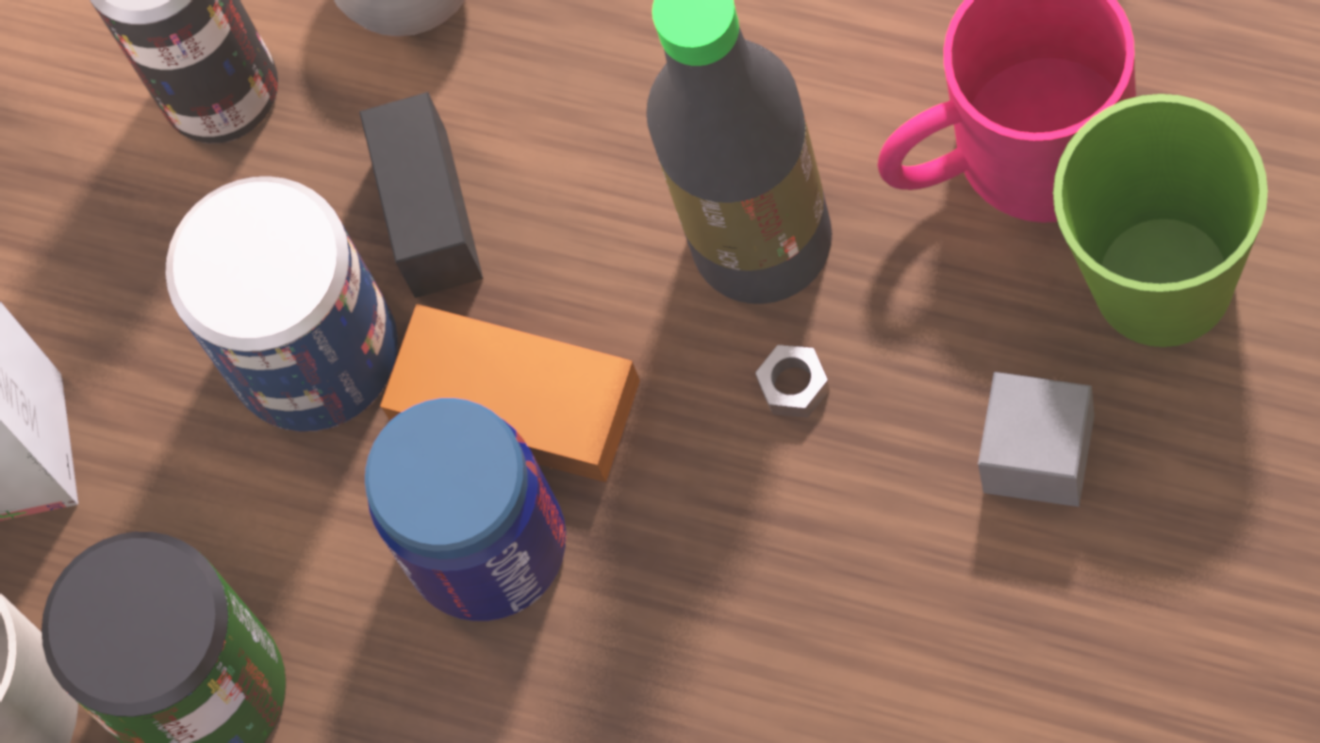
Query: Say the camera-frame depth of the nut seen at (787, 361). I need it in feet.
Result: 5.3
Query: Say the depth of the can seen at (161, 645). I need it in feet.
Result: 4.9
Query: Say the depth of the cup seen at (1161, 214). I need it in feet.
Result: 5.3
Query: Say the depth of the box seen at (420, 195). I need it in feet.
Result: 5.3
